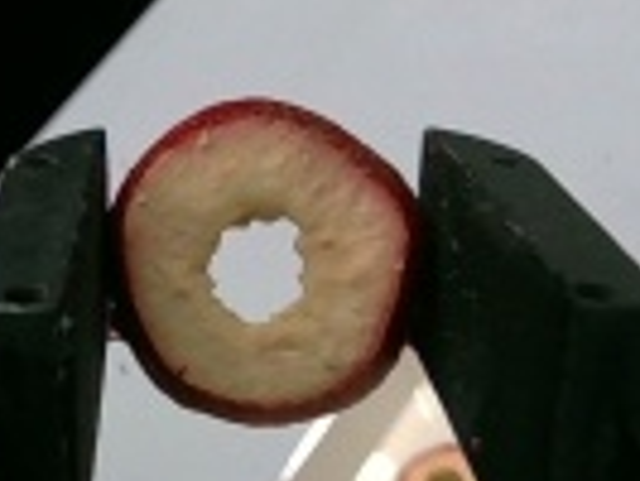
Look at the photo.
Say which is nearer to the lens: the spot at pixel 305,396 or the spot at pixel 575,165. The spot at pixel 305,396.
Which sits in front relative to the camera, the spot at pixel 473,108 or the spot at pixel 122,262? The spot at pixel 122,262.
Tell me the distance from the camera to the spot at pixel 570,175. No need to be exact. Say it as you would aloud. Thirty-four centimetres.
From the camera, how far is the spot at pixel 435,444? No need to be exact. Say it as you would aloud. Thirty centimetres.
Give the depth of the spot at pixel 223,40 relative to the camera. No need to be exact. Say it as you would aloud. Fifty-four centimetres.
